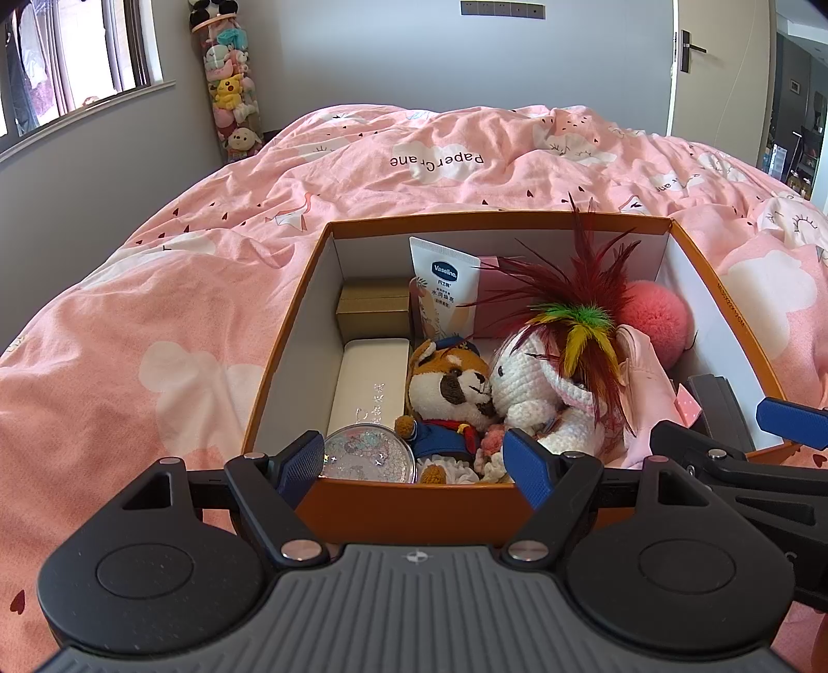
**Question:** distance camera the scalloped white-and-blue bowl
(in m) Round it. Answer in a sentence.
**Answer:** I can't spot any scalloped white-and-blue bowl.

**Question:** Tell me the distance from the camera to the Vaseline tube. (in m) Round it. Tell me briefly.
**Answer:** Around 0.28 m.

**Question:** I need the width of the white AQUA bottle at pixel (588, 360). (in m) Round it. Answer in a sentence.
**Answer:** I can't spot any white AQUA bottle.

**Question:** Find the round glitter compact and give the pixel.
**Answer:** (370, 453)

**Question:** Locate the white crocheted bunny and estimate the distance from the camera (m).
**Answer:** (533, 389), 0.22 m

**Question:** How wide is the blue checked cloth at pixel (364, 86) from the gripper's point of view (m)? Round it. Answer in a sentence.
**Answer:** I can't answer that: there isn't a blue checked cloth in the photo.

